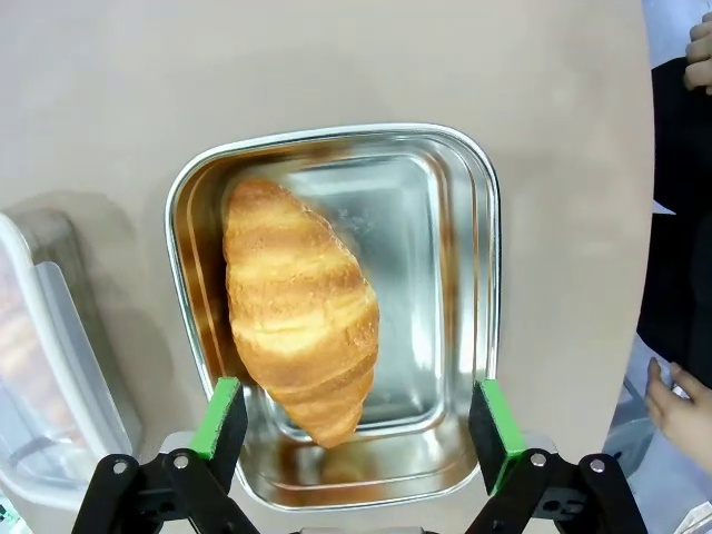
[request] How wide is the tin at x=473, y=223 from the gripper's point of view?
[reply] approximately 12.9 centimetres
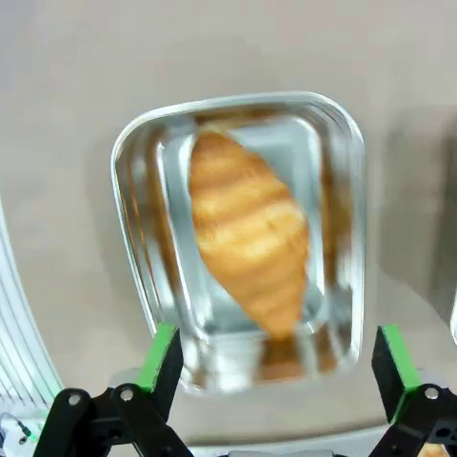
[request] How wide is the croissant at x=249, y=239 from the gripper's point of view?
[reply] approximately 6.6 centimetres
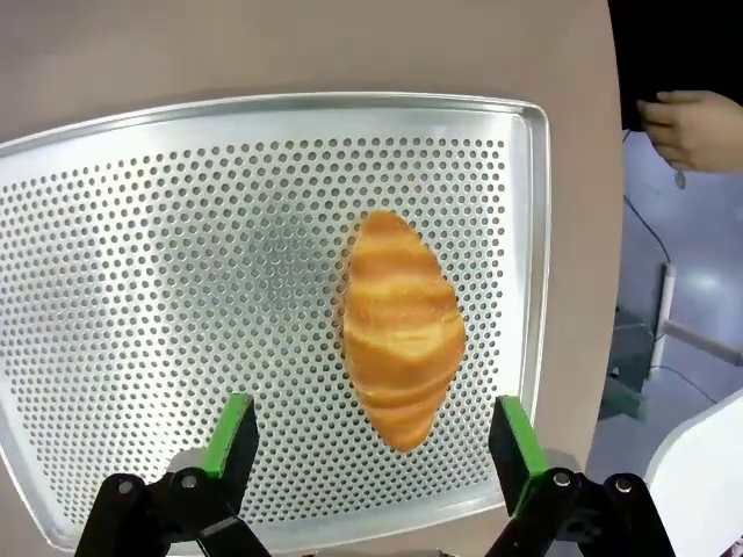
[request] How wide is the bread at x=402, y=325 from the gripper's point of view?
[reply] approximately 6.6 centimetres
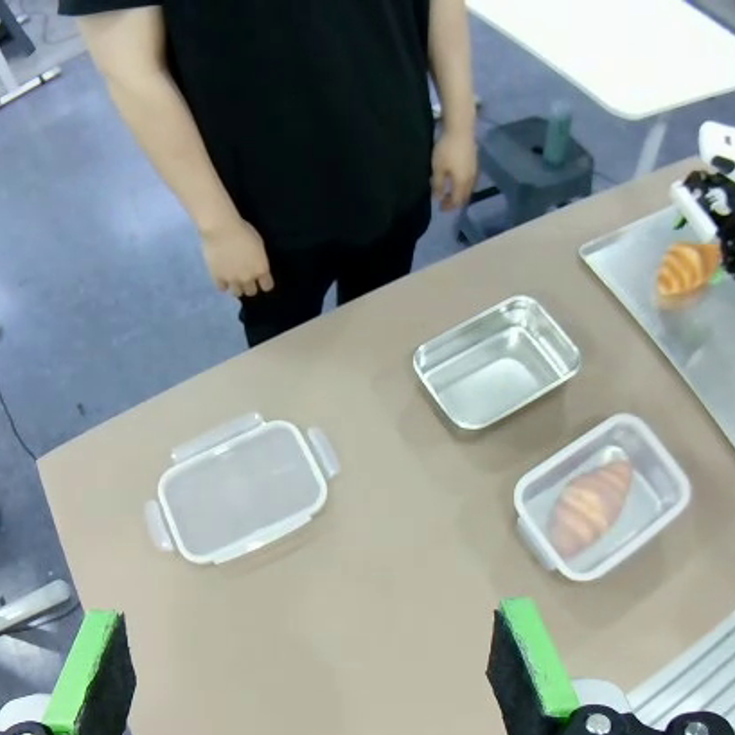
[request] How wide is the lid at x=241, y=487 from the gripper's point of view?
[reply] approximately 21.0 centimetres
